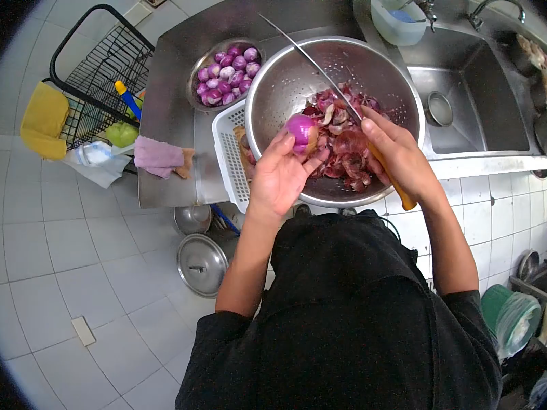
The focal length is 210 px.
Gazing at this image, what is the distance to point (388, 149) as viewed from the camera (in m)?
0.209

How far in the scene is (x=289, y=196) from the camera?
30.7 cm

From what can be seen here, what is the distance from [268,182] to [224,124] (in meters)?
0.364

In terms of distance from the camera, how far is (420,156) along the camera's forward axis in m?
0.203

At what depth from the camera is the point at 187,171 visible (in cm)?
63.4

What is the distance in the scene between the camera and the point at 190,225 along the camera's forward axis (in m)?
1.353

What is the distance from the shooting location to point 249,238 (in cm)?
31.7

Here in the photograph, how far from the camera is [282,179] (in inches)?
12.48

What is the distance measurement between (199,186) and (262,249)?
0.457 meters

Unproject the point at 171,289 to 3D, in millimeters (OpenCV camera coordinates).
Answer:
(-594, 477, 1032)

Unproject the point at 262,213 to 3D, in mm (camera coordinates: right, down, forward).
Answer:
(-16, 12, 304)

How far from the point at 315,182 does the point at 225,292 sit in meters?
0.275

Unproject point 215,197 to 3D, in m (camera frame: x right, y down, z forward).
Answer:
(-0.192, -0.023, 0.673)

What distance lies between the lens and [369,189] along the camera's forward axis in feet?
1.203

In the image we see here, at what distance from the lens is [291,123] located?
0.271 metres
